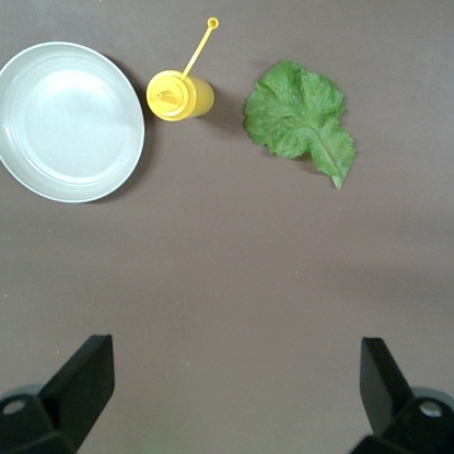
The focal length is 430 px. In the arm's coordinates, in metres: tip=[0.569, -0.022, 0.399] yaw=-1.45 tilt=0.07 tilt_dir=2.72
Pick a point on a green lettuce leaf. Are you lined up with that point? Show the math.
Green lettuce leaf: pixel (293, 108)
Spot straight below the gripper: (268, 185)
Gap right in the picture ≈ 0.032 m
Gap up in the picture ≈ 0.098 m
Picture right, in the arm's axes = (cos(yaw), sin(yaw)) = (cos(-1.45), sin(-1.45)) = (0.121, -0.993)
Picture up, in the arm's axes = (-sin(yaw), cos(yaw)) = (0.993, 0.121)
Move = gap right × picture right + gap up × picture up = 0.032 × (0.121, -0.993) + 0.098 × (0.993, 0.121) = (0.101, -0.020) m
Target = tip + move = (0.569, -0.022) + (0.101, -0.020) = (0.670, -0.042) m
Distance to move = √(0.101² + (-0.020)²) = 0.103 m
Lined up (within 0.02 m)? 0.103 ≥ 0.02, so no
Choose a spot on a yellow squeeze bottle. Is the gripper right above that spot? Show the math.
Yellow squeeze bottle: pixel (176, 95)
Spot straight below the gripper: (268, 185)
Gap right in the picture ≈ -0.080 m
Gap up in the picture ≈ 0.108 m
Picture right, in the arm's axes = (cos(yaw), sin(yaw)) = (cos(-1.45), sin(-1.45)) = (0.121, -0.993)
Picture up, in the arm's axes = (-sin(yaw), cos(yaw)) = (0.993, 0.121)
Move = gap right × picture right + gap up × picture up = -0.080 × (0.121, -0.993) + 0.108 × (0.993, 0.121) = (0.098, 0.093) m
Target = tip + move = (0.569, -0.022) + (0.098, 0.093) = (0.667, 0.071) m
Distance to move = √(0.098² + 0.093²) = 0.135 m
Lined up (within 0.02 m)? 0.135 ≥ 0.02, so no
